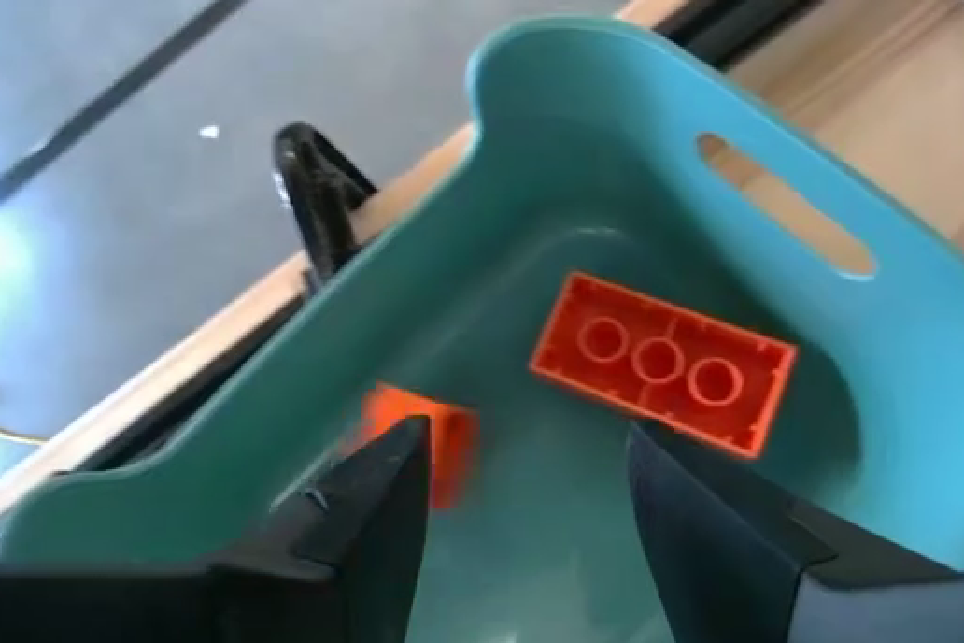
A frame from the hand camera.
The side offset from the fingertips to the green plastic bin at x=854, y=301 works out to 8 centimetres right.
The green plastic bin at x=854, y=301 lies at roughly 14 centimetres from the camera.
